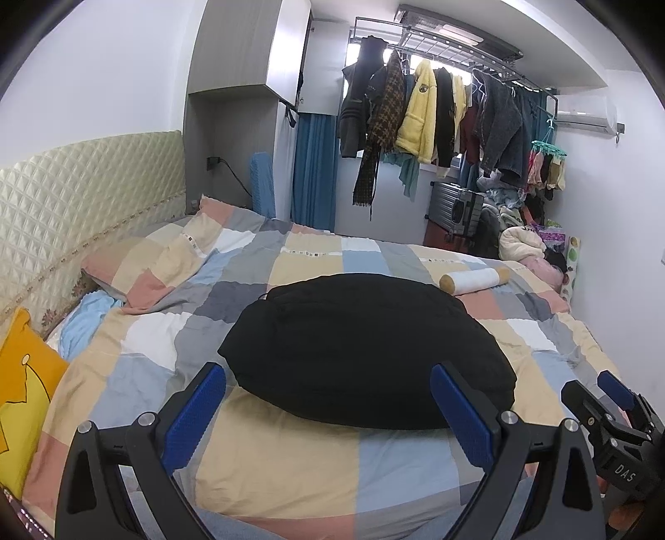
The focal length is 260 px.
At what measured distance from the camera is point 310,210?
7.748 feet

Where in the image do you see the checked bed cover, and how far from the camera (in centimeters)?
[266,453], 32.2 centimeters

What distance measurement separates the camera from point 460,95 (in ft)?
3.530

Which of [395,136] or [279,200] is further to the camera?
[279,200]

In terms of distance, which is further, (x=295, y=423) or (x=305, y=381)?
(x=295, y=423)

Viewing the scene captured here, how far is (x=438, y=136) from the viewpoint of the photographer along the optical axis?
3.875 feet

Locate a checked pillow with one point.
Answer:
[141, 266]

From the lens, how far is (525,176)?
1.294m

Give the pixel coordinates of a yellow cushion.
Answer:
(21,403)

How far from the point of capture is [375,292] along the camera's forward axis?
1.734 ft

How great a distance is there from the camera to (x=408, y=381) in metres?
0.342

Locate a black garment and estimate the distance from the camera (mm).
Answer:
(366, 349), 368 mm

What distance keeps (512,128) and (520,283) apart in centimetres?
113.4

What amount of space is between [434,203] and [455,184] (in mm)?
323

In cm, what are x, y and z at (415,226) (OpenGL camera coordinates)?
(92.9, 68.4, -256.7)

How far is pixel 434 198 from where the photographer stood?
7.420 feet

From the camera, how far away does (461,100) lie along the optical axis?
110.3 centimetres

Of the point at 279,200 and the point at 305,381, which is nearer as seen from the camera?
the point at 305,381

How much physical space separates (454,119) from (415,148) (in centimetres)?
32.4

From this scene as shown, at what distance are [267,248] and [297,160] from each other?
156.8 centimetres

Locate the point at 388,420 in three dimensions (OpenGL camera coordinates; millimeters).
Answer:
(87, -191, -332)
